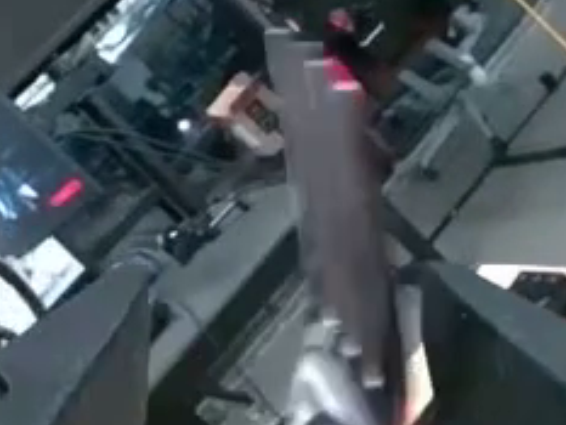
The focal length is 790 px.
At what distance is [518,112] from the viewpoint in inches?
141.52

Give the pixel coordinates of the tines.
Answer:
(338,207)

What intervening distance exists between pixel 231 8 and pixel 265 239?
8.379 ft

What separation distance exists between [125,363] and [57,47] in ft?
11.57

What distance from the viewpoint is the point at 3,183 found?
1.14m

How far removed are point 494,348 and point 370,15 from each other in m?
2.40

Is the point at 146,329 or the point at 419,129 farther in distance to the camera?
the point at 419,129

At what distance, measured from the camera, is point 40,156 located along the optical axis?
3.339 ft

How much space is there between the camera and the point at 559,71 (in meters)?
3.65

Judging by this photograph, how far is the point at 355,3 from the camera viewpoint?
2.47 meters

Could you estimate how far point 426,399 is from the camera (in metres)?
0.74

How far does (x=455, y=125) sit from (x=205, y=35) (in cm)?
126.3

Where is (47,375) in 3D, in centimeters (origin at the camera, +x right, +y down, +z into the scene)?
(-2.1, 1.5, 7.0)

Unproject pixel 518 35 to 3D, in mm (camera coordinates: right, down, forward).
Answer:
(1244, -947, 4241)

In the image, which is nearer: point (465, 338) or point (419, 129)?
point (465, 338)

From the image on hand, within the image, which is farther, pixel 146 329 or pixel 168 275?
pixel 168 275

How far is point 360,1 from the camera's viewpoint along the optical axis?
2.46 meters

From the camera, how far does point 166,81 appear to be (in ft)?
11.14
